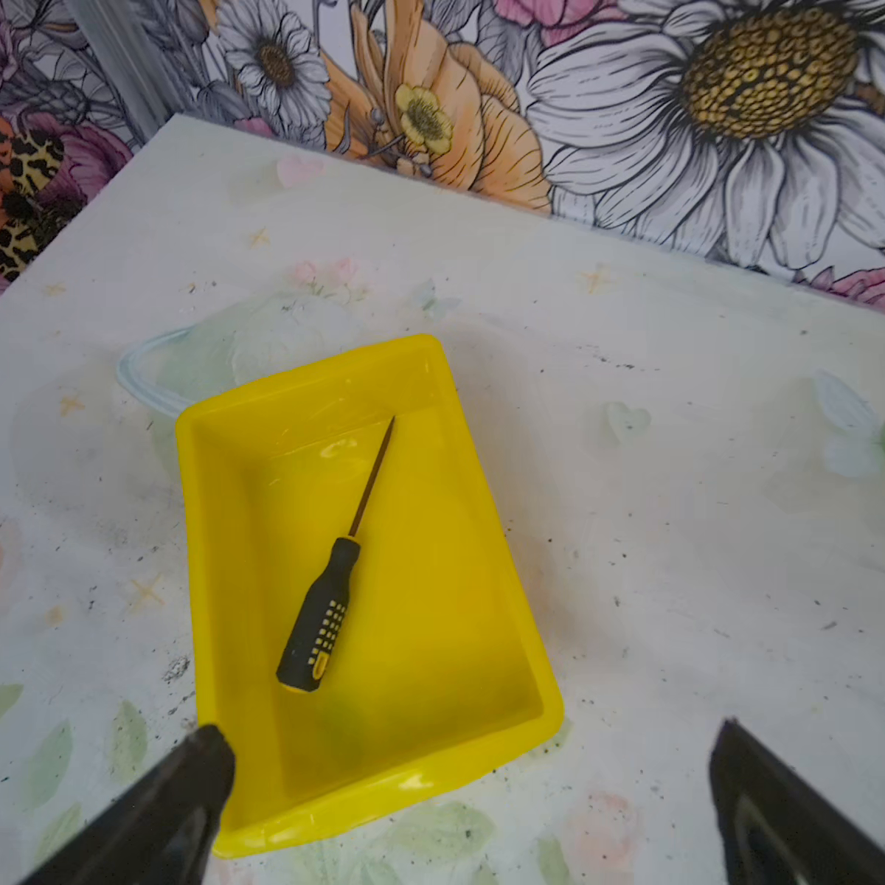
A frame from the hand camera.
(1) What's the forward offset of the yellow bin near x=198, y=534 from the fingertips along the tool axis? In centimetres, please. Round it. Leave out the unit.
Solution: 19
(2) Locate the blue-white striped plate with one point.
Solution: Blue-white striped plate not visible
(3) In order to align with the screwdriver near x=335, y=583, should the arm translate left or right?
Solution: left
